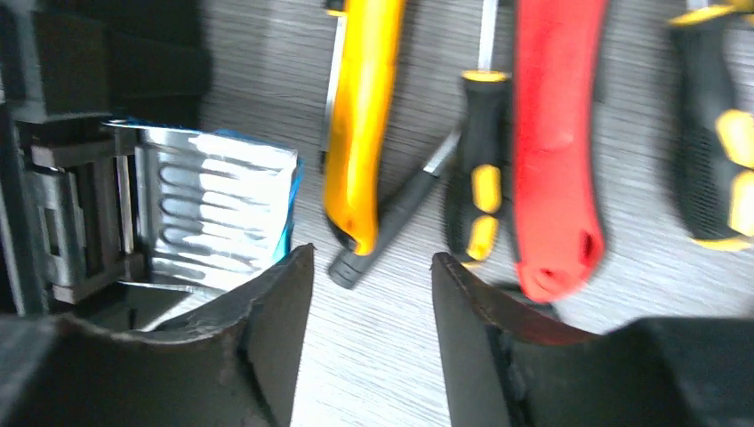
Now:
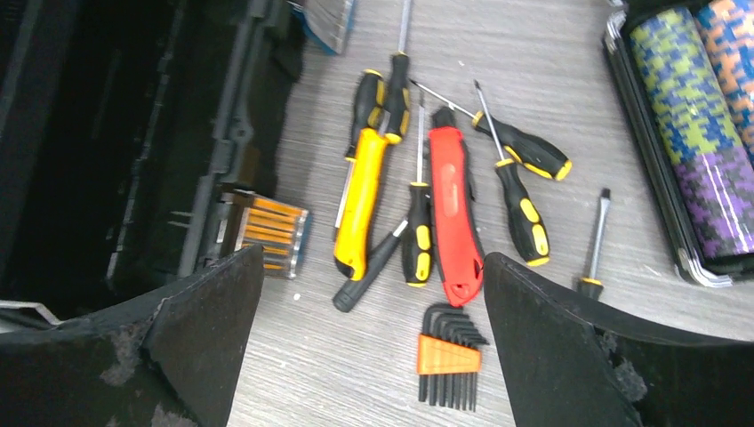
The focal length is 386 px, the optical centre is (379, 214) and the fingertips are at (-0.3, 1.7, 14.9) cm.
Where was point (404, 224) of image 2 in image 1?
[448, 148]
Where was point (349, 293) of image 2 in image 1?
[353, 264]
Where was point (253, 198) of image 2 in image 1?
[133, 134]
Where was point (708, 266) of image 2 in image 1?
out of view
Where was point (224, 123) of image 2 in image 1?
out of view
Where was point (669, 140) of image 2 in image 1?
out of view
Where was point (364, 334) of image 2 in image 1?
[381, 315]
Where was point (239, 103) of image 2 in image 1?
out of view
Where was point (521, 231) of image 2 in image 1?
[702, 181]
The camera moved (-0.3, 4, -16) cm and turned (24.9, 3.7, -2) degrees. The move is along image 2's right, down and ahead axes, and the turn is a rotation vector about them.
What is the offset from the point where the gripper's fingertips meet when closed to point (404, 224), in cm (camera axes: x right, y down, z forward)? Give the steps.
In image 1: (448, 148)
Lens distortion: small
Corrected for the turn = (448, 148) rotated by (-24.9, -3.7, 2) degrees = (423, 321)
Disparity in y = 321 − 224 = 97 px
Pixels from centre = 321 − 214 = 107 px
Depth = (focal length × move down − pixels from centre × move ahead) / disparity = (386 × 4 − 107 × (-16)) / 97 = (1544 − (-1712)) / 97 = 3256 / 97 = 33.6 cm
Right of the camera = (x − centre x) × depth / focal length = (404 − 379) × 33.6 / 386 = 2.2 cm
Down from the camera = (y − centre y) × depth / focal length = (224 − 214) × 33.6 / 386 = 0.9 cm
From the fingertips = (right, down, depth) − fingertips = (2.2, 0.9, 33.6) − (-0.3, 1.7, 14.9) = (2.5, -0.8, 18.7) cm
Would the fingertips close on that exact spot? no
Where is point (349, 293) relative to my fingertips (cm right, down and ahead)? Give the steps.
In image 1: (353, 264)
Lens distortion: small
Corrected for the turn = (353, 264) rotated by (-24.9, -3.7, 2) degrees = (315, 457)
Disparity in y = 457 − 293 = 164 px
Pixels from centre = 457 − 214 = 243 px
Depth = (focal length × move down − pixels from centre × move ahead) / disparity = (386 × 4 − 243 × (-16)) / 164 = (1544 − (-3888)) / 164 = 5432 / 164 = 33.1 cm
Right of the camera = (x − centre x) × depth / focal length = (349 − 379) × 33.1 / 386 = -2.6 cm
Down from the camera = (y − centre y) × depth / focal length = (293 − 214) × 33.1 / 386 = 6.8 cm
From the fingertips = (right, down, depth) − fingertips = (-2.6, 6.8, 33.1) − (-0.3, 1.7, 14.9) = (-2.3, 5.1, 18.2) cm
Would the fingertips close on that exact spot? no
